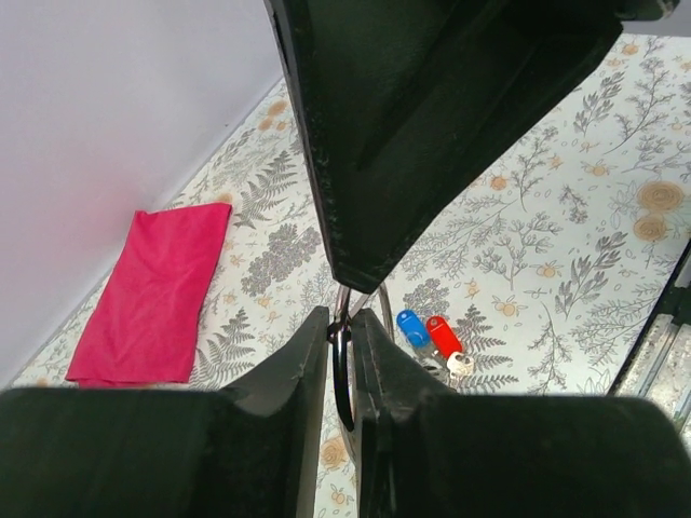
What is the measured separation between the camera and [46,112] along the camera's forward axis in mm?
592

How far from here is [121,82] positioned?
2.119 feet

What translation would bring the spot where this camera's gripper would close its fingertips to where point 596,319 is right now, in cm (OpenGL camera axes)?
(23.9, -3.4, -24.5)

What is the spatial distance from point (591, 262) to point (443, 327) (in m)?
0.163

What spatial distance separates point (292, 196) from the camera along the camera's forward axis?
0.636 m

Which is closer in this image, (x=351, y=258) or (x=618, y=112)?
(x=351, y=258)

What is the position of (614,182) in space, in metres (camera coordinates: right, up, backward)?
(0.291, 0.090, -0.454)

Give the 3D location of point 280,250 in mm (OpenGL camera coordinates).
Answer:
(-96, 20, -591)

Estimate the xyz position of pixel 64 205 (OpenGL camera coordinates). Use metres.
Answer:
(-0.448, 0.094, -0.655)

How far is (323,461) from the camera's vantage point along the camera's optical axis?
425 millimetres

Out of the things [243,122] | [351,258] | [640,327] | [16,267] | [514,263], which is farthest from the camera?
[243,122]

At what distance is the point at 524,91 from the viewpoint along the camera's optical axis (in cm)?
8.8

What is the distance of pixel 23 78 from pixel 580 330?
2.453 feet

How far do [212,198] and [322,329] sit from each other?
2.087 feet

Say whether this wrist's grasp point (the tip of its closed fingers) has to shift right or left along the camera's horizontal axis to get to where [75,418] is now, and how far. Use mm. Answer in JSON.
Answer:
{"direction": "left", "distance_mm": 17}

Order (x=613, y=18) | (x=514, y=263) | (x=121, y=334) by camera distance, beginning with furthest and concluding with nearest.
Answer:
1. (x=121, y=334)
2. (x=514, y=263)
3. (x=613, y=18)

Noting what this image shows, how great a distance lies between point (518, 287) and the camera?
1.436 ft

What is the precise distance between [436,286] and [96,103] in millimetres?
577

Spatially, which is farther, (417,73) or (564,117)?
(564,117)

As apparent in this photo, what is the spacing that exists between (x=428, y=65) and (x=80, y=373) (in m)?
0.669

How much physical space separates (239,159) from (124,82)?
0.206 metres

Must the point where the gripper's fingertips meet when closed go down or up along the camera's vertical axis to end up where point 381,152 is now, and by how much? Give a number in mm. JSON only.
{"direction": "up", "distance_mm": 44}

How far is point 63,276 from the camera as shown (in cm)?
69.5

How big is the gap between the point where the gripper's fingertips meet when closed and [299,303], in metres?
0.390

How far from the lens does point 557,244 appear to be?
1.459ft

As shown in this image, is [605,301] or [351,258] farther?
[605,301]

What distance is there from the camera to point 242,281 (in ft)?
1.936
